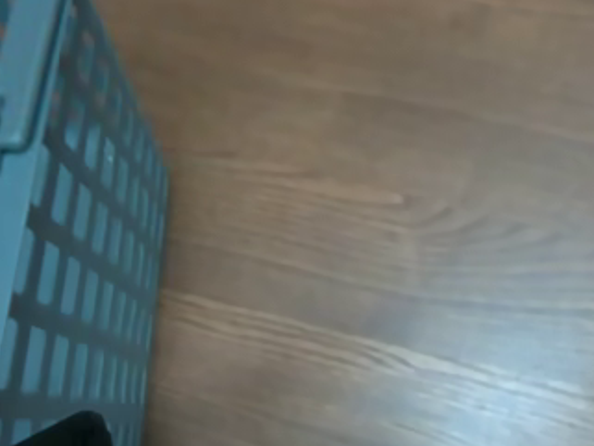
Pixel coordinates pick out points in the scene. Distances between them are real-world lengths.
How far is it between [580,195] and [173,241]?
1.113 feet

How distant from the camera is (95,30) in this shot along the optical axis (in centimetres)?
33.3

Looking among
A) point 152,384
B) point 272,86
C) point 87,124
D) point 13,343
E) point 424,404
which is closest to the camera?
point 13,343

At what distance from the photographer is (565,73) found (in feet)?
1.695

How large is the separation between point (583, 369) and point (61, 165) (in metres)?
0.377

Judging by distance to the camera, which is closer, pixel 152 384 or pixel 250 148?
pixel 152 384

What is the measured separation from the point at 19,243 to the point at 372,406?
296 mm

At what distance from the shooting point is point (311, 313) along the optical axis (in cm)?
47.6

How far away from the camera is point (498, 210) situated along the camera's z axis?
18.99 inches

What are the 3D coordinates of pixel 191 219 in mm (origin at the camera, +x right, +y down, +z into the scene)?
(-83, -3, 515)

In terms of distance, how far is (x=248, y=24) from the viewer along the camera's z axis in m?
0.573

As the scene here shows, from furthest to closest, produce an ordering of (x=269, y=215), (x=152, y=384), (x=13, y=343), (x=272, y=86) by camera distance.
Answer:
(x=272, y=86) → (x=269, y=215) → (x=152, y=384) → (x=13, y=343)

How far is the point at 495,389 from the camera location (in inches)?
17.19

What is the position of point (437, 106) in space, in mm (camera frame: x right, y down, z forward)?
(124, -104, 522)

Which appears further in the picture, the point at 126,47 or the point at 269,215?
the point at 126,47

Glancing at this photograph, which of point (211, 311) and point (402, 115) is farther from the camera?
point (402, 115)

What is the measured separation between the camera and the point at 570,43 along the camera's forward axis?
526 mm

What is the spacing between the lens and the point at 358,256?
0.486m

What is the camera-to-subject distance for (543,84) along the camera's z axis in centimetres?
51.6

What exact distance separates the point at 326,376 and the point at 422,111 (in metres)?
0.240

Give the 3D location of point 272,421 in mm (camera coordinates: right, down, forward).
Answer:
(-16, 146, 453)

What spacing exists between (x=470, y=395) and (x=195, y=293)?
8.98 inches

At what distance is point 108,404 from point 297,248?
185mm
